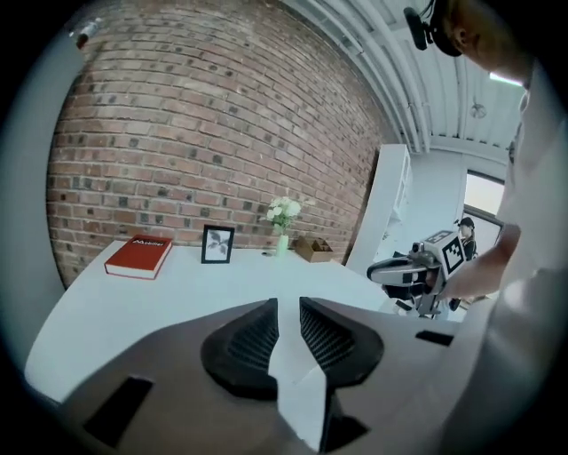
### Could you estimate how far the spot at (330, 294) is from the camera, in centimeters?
49.3 centimeters.

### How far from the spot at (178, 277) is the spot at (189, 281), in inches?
1.5 inches.

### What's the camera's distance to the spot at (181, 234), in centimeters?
50.3 centimeters.

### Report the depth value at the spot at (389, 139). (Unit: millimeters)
1335 millimeters.

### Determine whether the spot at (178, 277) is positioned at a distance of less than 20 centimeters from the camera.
Nope.

